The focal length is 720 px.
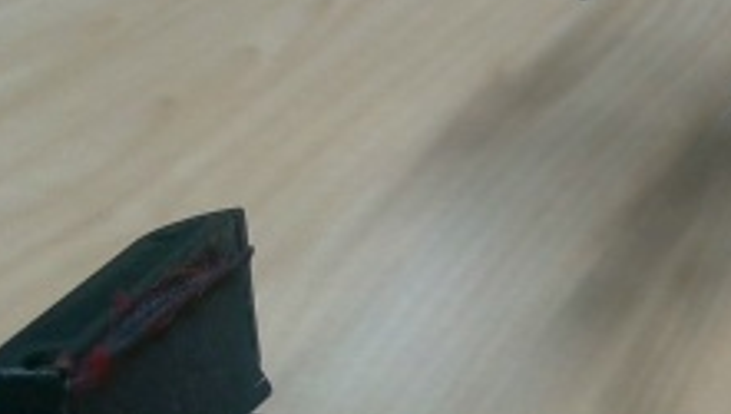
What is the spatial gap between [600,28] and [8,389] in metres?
0.296

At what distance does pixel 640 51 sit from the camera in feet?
0.979

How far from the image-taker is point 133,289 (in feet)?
0.255

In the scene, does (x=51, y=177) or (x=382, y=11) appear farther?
(x=382, y=11)

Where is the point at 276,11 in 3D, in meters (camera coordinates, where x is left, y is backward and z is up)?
(0.038, -0.335, 0.087)

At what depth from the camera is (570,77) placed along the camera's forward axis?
28.8cm

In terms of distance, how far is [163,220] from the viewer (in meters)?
0.251

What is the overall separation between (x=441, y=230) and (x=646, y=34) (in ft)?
0.485

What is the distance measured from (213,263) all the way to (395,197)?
16.5cm

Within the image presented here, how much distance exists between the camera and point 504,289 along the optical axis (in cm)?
21.8

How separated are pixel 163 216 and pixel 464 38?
146 millimetres

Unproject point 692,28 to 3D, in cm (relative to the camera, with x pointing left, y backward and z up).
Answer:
(-14.8, -30.8, 8.2)

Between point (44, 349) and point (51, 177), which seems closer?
point (44, 349)

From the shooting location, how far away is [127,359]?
0.072m

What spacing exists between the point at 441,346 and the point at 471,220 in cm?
5.0

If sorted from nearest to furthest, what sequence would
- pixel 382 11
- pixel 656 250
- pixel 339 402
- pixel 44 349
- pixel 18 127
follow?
pixel 44 349
pixel 339 402
pixel 656 250
pixel 18 127
pixel 382 11

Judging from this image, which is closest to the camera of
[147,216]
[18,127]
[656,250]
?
[656,250]

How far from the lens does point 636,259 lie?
0.221 meters

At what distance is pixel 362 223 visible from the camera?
242mm

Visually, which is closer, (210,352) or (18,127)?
(210,352)

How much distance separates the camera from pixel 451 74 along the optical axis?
0.295 metres

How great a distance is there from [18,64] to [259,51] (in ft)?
0.308

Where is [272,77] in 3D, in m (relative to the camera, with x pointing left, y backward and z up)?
(0.035, -0.300, 0.051)
